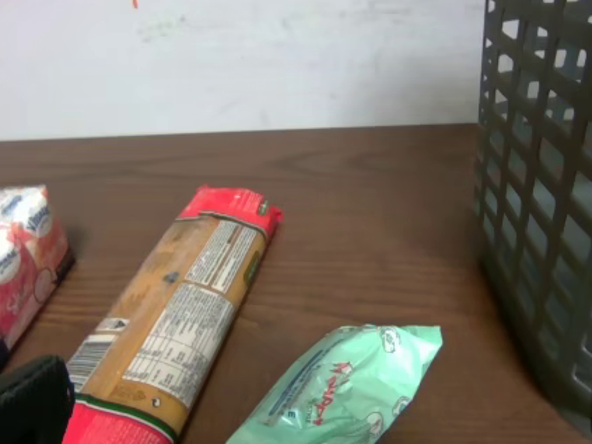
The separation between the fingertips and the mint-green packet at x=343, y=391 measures 0.143 m.
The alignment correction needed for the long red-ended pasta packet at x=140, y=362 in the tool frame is 0.086 m to the left and 0.119 m down.
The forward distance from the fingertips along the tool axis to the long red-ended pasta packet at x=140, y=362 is 0.133 m.
